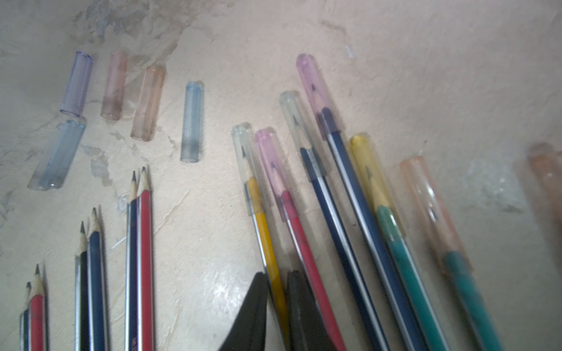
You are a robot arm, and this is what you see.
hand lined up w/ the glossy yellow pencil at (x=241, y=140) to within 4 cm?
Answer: no
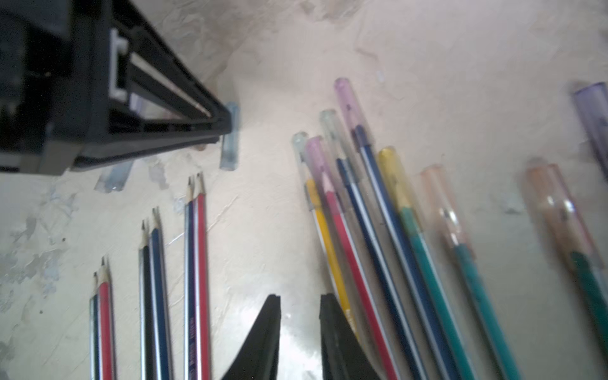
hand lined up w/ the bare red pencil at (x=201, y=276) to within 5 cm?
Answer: no
